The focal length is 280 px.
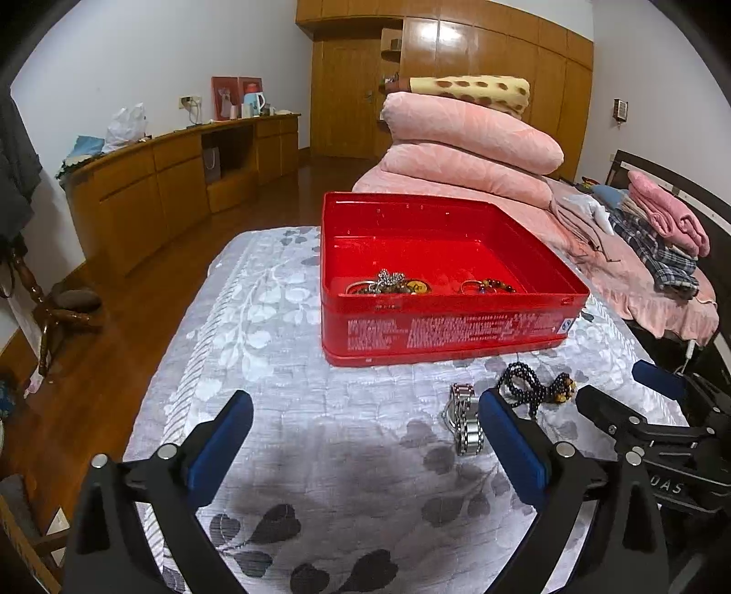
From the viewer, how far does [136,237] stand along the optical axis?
40.83 inches

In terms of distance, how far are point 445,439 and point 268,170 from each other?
243.5 cm

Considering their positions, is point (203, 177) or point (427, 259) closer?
point (427, 259)

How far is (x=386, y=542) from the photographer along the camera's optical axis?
0.117 metres

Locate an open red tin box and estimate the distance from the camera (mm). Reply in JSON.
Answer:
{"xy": [439, 329], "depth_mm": 199}

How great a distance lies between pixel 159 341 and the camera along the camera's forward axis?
0.845m

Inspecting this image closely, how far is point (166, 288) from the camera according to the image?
1.055 meters

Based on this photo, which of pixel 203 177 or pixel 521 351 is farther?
pixel 203 177

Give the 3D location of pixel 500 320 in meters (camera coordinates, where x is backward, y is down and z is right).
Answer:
(-0.202, 0.007, 0.105)

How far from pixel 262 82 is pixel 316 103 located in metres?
1.217

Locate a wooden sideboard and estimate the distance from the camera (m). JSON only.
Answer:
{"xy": [174, 183], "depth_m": 1.173}

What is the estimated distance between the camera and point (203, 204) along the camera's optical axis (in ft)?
4.791

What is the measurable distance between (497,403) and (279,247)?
330mm

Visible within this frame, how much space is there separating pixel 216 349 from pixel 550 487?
241 millimetres

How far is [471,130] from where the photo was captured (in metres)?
0.723

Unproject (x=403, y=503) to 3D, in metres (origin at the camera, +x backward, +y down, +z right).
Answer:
(-0.137, 0.113, 0.022)

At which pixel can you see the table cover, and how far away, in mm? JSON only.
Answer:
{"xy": [283, 366], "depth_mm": 211}

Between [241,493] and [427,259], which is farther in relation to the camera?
[427,259]

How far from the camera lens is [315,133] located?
3.360m

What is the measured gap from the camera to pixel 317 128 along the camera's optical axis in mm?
3299

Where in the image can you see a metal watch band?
(466, 423)
